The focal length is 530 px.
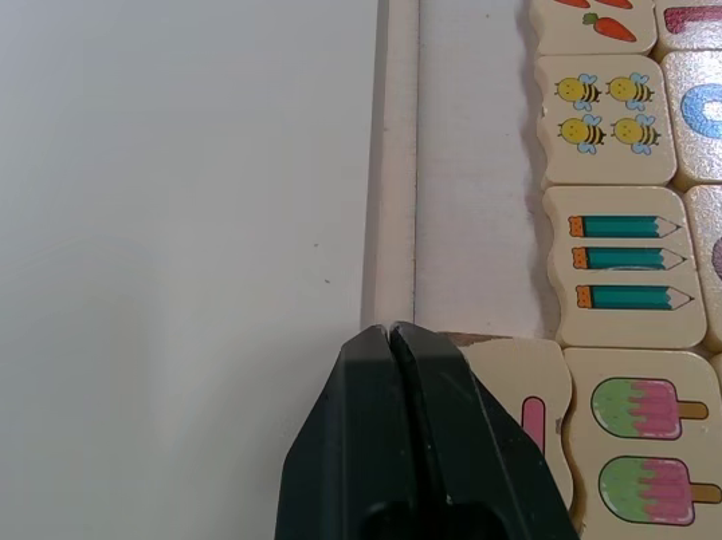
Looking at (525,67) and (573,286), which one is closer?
(573,286)

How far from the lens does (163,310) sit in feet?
0.392

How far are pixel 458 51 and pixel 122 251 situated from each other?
10.1cm

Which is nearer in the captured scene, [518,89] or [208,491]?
[208,491]

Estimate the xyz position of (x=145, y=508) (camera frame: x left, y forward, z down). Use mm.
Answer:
(43, 102, 48)

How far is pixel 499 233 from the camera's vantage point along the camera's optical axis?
119 mm

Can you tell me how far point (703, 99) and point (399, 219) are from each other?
76 mm

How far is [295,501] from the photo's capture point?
0.198 feet

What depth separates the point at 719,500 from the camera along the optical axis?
92mm

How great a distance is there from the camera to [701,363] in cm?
10.2

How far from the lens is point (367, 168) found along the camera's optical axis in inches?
5.11

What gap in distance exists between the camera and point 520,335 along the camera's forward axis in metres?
0.109

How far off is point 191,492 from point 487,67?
0.405 ft

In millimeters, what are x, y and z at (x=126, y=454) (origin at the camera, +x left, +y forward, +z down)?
(49, 107, 39)

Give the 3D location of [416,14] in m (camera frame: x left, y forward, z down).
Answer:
(-0.016, 0.150, -0.072)

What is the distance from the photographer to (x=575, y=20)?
0.139m

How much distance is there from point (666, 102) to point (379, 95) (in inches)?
2.70

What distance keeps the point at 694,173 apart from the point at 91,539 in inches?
5.85

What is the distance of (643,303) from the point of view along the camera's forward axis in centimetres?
10.7

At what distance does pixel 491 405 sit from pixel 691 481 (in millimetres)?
48
